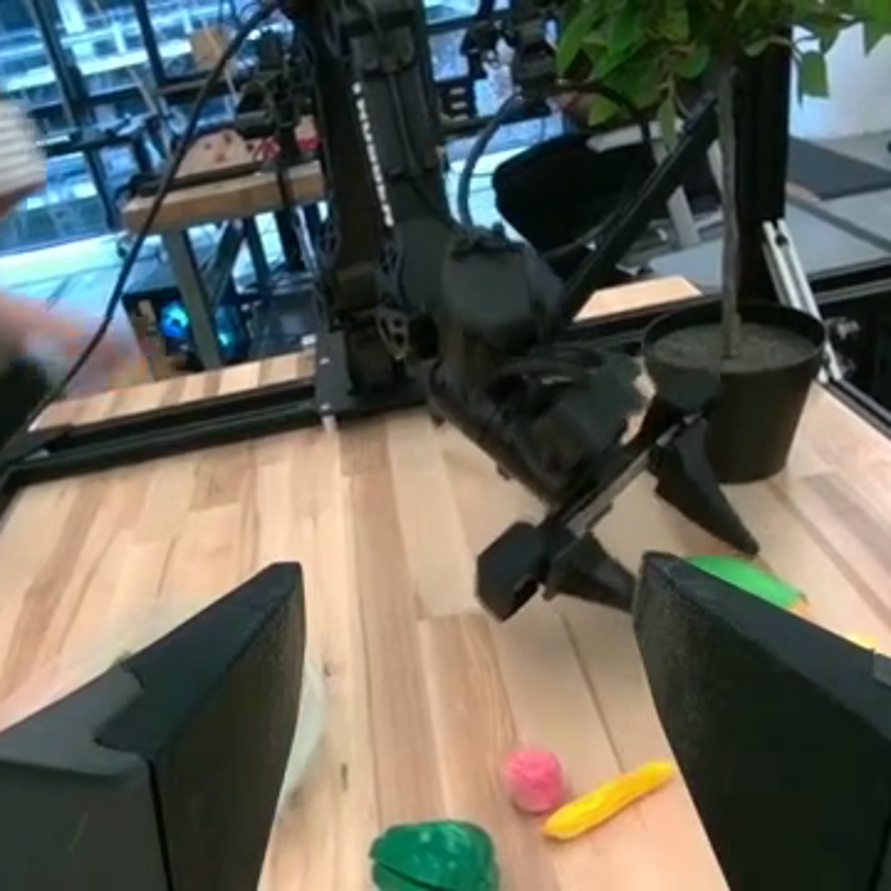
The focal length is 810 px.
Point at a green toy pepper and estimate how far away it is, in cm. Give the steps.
Pixel: (429, 855)
Endpoints: (372, 855), (493, 855)
Size in the image = 493 − 372 = 121 px
Physical size ≈ 5.3 cm
Depth = focal length × physical size ÷ size in the image = 810 × 5.3 ÷ 121 = 35.5 cm
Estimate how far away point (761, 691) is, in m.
0.08
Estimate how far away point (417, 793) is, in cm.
40.4
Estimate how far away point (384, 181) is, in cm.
49.8
